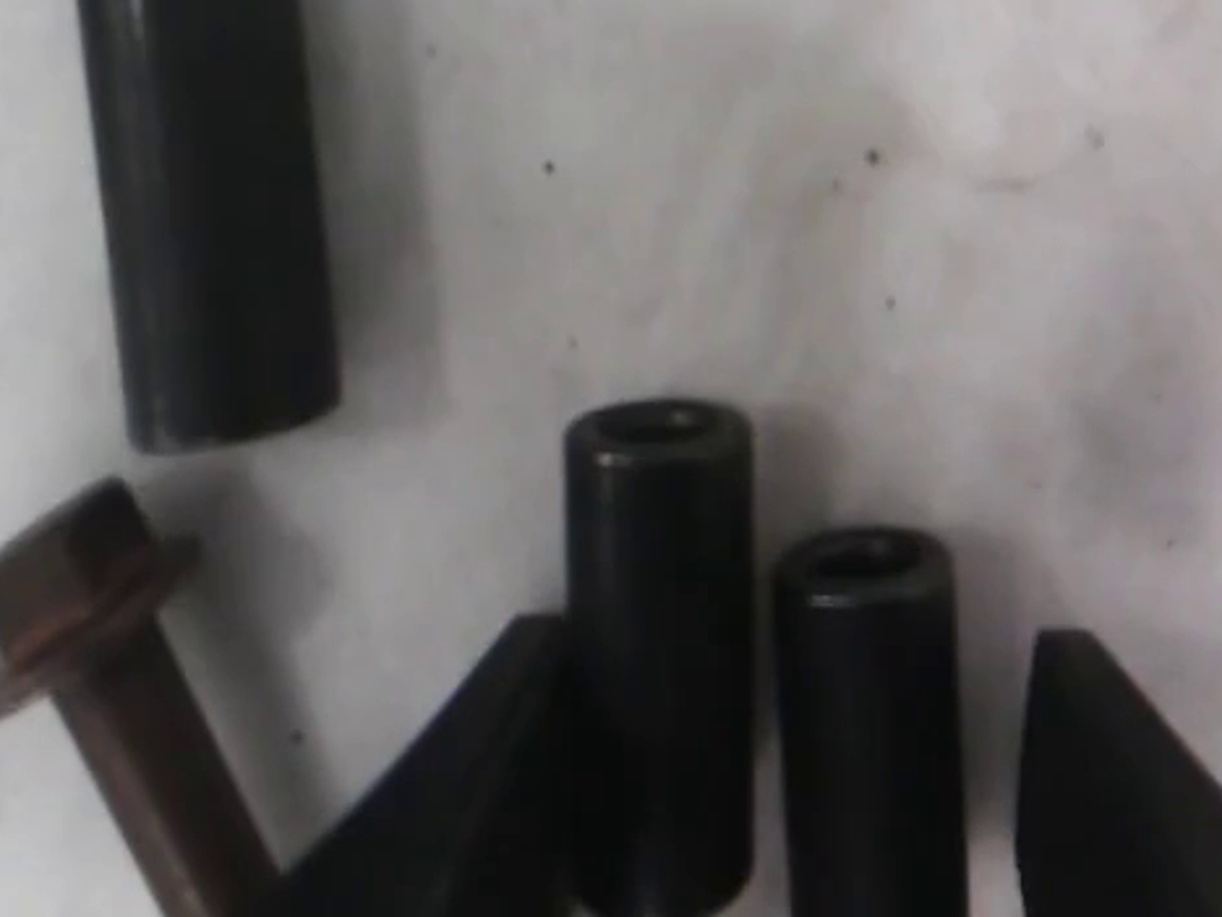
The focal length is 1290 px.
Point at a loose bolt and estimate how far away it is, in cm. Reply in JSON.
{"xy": [87, 683], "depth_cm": 10.1}
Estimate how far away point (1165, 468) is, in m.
0.120
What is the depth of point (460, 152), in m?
0.110
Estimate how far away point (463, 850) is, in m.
0.084
